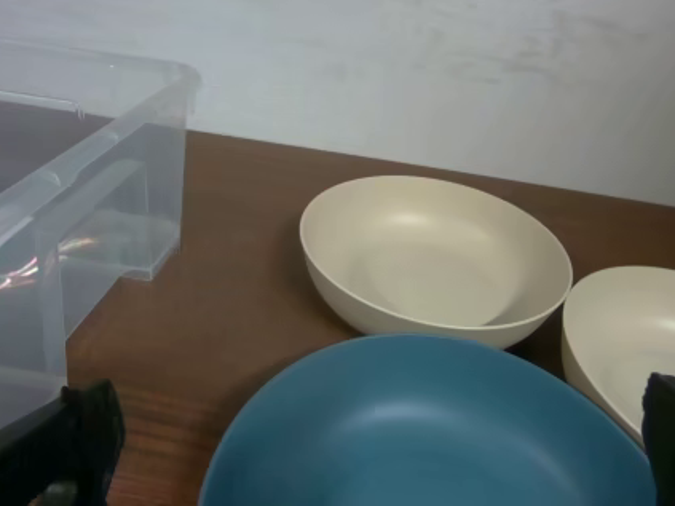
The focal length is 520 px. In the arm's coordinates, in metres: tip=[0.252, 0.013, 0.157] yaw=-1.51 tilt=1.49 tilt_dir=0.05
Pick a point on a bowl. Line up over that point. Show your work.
Bowl: pixel (436, 264)
Where the gripper would land: below the image
Error right in the image ~ 0.074 m
Error up in the image ~ 0.297 m
Image right, in the arm's axes = (cos(yaw), sin(yaw)) = (cos(-1.51), sin(-1.51)) = (0.061, -0.998)
Image up, in the arm's axes = (-sin(yaw), cos(yaw)) = (0.998, 0.061)
Move = error right * image right + error up * image up = 0.074 * (0.061, -0.998) + 0.297 * (0.998, 0.061) = (0.301, -0.056) m
Target = tip + move = (0.252, 0.013) + (0.301, -0.056) = (0.553, -0.043) m
Distance to move = sqrt(0.301**2 + (-0.056)**2) = 0.306 m
Lined up already (within 0.02 m)? 0.306 >= 0.02, so no
